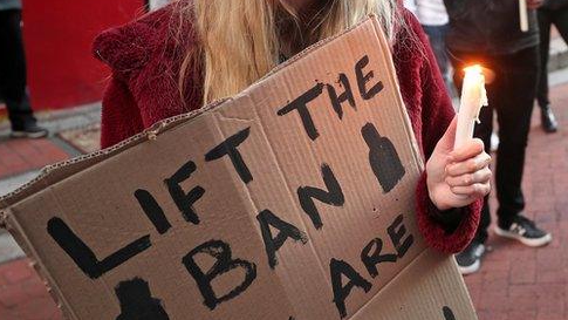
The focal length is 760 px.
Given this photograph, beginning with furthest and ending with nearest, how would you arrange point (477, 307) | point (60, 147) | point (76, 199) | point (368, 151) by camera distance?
1. point (60, 147)
2. point (477, 307)
3. point (368, 151)
4. point (76, 199)

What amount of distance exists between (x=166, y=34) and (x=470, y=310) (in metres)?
0.82

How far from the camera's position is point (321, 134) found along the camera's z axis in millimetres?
1274

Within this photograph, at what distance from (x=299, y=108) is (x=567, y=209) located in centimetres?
355

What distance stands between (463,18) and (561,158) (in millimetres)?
2046

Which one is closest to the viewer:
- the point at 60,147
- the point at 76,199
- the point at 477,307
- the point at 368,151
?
the point at 76,199

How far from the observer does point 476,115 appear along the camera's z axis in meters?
1.17

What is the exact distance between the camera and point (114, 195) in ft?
3.74

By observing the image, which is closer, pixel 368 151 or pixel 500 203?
pixel 368 151

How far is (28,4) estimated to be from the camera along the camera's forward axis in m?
6.05

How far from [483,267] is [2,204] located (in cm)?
309

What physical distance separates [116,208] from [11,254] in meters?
3.66

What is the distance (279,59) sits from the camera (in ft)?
4.98

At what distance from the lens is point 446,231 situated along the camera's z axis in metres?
1.40

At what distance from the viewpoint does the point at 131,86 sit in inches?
58.5

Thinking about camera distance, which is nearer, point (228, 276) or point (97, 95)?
point (228, 276)

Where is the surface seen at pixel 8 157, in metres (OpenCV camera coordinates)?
(-1.84, -0.03, 5.47)

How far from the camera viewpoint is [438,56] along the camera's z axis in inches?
212

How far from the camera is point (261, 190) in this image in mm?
1223

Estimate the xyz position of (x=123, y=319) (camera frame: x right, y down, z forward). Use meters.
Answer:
(-0.23, 0.23, 1.19)

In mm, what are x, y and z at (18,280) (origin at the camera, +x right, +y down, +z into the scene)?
(-1380, 625, 4288)

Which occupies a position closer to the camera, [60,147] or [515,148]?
[515,148]

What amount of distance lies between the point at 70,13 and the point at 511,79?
12.9ft
